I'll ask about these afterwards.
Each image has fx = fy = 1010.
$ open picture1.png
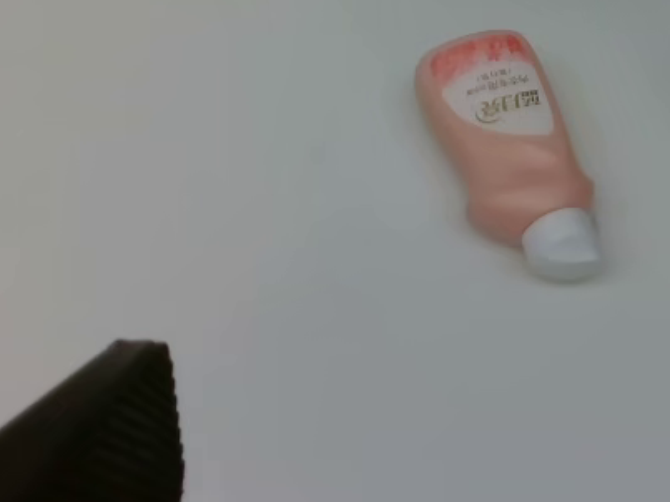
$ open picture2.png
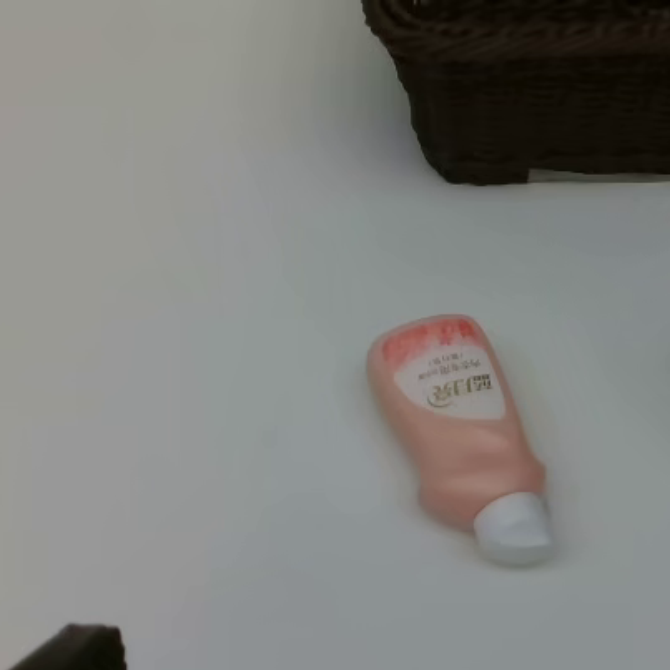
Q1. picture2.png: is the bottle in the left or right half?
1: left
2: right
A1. 2

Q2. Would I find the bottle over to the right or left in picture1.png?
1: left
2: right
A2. 2

